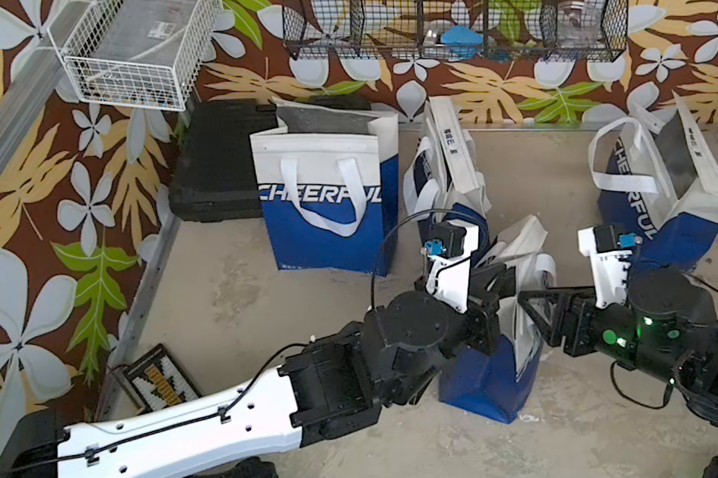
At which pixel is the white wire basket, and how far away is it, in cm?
(138, 45), 85.8 cm
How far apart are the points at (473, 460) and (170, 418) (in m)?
0.496
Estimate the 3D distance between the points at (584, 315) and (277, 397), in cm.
32.1
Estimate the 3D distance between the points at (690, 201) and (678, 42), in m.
0.413
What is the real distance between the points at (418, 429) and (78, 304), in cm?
55.0
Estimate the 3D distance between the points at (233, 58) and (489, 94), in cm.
53.4
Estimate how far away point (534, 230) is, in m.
0.761
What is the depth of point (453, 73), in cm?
116.1
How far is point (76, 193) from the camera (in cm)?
84.7
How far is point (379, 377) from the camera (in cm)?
49.9
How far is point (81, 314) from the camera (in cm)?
85.7
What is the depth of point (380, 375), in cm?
50.3
